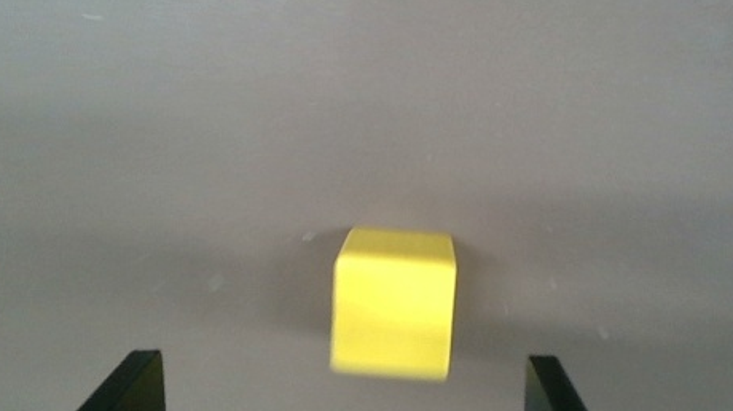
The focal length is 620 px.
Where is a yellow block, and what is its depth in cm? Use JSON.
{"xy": [395, 277], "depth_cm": 25.1}
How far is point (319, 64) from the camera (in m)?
0.294
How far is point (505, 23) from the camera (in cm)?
28.6
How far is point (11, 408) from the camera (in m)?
0.328
